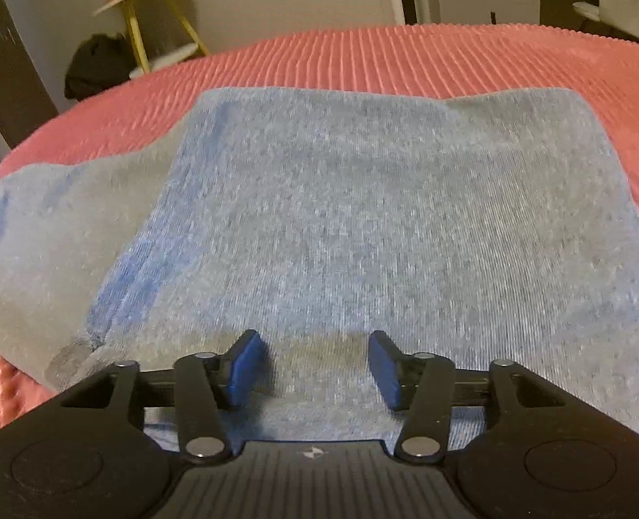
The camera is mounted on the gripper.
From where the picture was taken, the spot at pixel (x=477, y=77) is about 29.3 centimeters away.
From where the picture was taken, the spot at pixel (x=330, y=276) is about 16.4 centimeters away.
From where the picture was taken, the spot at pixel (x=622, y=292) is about 11.7 centimeters away.
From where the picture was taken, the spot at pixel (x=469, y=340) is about 13.1 centimeters away.
